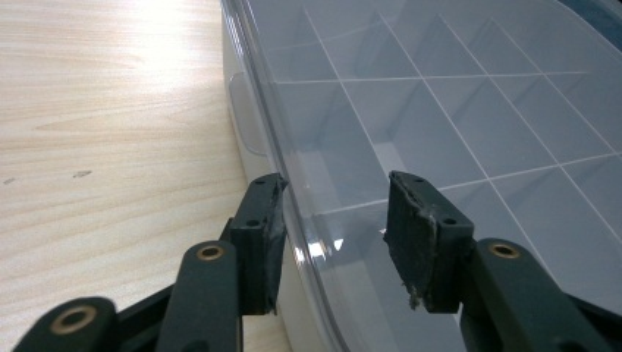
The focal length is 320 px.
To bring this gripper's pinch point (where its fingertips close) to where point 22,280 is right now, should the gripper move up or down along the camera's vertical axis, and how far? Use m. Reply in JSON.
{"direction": "down", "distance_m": 0.041}

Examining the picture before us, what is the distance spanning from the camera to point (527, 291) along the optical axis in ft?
0.18

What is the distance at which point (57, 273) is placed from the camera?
0.15 metres

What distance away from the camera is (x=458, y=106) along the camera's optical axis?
22.6cm

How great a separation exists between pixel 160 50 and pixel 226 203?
142 mm

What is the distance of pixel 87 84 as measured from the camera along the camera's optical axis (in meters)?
0.21

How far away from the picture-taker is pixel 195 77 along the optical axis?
241mm

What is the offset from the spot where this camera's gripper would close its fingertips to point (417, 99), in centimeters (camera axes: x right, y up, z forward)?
(6.1, 5.9, 9.9)

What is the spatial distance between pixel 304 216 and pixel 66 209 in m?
0.15

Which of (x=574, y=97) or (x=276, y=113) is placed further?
(x=574, y=97)

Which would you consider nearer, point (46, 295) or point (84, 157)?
point (46, 295)

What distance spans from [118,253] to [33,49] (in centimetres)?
16.5

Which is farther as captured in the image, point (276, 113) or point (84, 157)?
point (84, 157)

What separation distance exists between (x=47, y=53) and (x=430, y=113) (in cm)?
26.4

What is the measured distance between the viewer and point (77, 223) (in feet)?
0.54

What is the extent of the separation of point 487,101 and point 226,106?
0.19 metres

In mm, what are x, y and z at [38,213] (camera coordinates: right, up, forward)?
(-141, -19, 164)

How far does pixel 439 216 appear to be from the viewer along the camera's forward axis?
7.6 cm

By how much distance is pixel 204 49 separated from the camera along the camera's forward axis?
26.0 cm

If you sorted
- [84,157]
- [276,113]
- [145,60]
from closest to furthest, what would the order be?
[276,113] → [84,157] → [145,60]

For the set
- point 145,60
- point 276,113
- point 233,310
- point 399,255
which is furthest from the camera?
point 145,60

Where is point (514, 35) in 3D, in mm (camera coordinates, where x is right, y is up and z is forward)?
(173, 119, 269)

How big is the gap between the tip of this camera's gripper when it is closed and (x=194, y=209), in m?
0.11

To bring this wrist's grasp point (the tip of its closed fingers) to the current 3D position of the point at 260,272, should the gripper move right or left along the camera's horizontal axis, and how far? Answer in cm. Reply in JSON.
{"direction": "left", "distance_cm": 2.1}

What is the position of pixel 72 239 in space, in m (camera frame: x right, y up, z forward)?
(-0.122, -0.032, 0.161)

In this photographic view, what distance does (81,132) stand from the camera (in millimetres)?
193

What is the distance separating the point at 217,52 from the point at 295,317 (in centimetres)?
22.4
